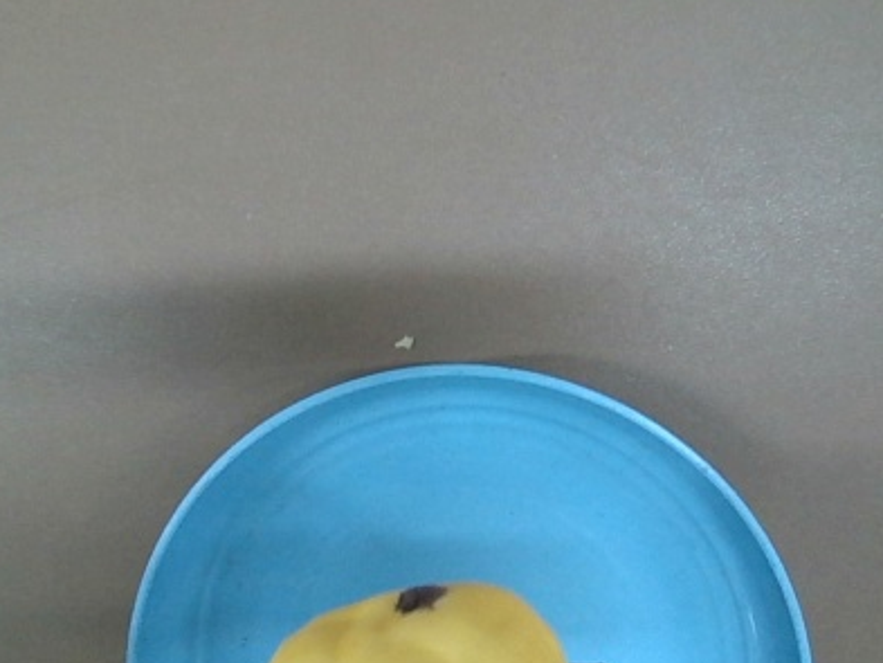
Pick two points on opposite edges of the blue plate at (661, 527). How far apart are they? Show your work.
Real size ≈ 17.8 cm
Opposite edges: (155, 550), (798, 604)
Size in the image = √((798 - 155)² + (604 - 550)²) = 645 px
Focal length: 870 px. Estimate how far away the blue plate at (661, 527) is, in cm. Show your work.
Distance from the camera = focal length · real size / size in the image = 870 · 17.8 / 645 = 24.0 cm
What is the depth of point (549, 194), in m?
0.250
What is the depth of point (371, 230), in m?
0.255
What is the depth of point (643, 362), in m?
0.253
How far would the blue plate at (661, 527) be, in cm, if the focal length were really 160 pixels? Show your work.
Distance from the camera = focal length · real size / size in the image = 160 · 17.8 / 645 = 4.4 cm
